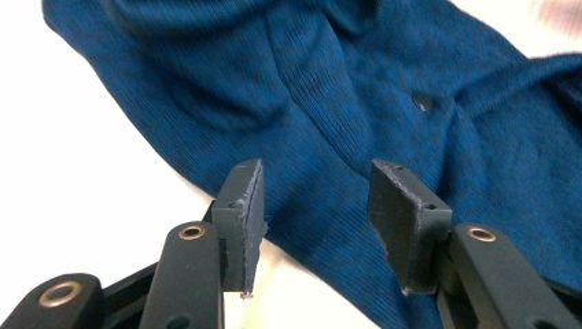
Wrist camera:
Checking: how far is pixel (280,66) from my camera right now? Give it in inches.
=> 6 inches, roughly.
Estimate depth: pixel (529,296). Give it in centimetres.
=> Its depth is about 5 centimetres.
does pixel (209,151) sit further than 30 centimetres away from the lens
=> Nope
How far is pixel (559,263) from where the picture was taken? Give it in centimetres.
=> Close to 16 centimetres.
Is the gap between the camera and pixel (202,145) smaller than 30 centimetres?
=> Yep
